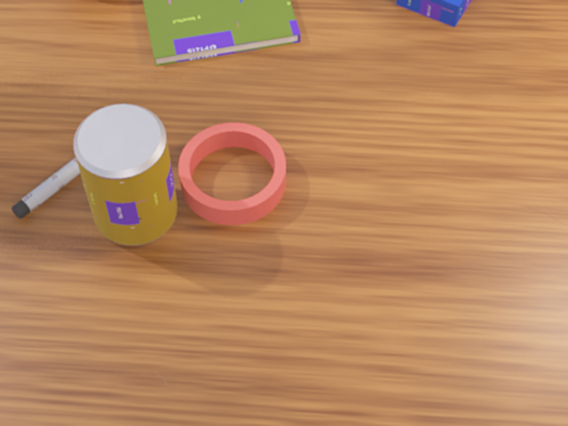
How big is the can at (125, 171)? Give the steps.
Actual span ≈ 12.5 cm
Edges: (112, 105), (140, 244)
Span in pixels = √((140 - 112)² + (244 - 105)²) = 142 px
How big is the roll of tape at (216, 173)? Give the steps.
Actual span ≈ 9.3 cm
Edges: (179, 173), (285, 173)
Span in pixels = 285 - 179 = 106 px
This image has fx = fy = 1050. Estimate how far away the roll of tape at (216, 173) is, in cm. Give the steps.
Distance from the camera = focal length · actual span / span in pixels = 1050 · 9.3 / 106 = 92.1 cm
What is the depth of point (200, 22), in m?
1.04
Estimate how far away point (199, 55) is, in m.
1.02
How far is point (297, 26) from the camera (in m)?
1.03
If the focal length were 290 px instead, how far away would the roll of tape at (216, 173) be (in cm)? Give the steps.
Distance from the camera = focal length · actual span / span in pixels = 290 · 9.3 / 106 = 25.4 cm
